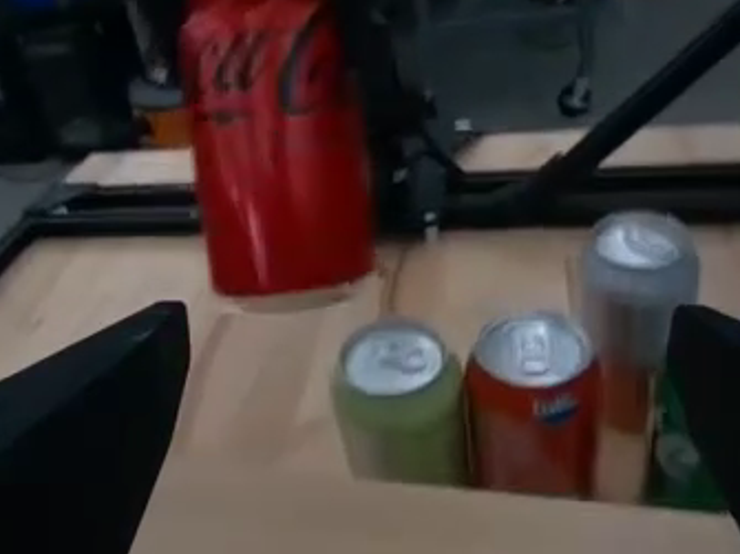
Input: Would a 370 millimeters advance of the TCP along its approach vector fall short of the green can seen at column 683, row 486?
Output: no
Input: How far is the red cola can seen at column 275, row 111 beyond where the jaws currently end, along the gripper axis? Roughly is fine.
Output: about 154 millimeters
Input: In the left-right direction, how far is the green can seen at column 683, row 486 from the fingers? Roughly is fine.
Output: right 129 millimeters
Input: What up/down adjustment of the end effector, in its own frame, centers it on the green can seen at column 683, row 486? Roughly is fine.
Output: down 168 millimeters
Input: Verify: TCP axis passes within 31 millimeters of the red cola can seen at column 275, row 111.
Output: no
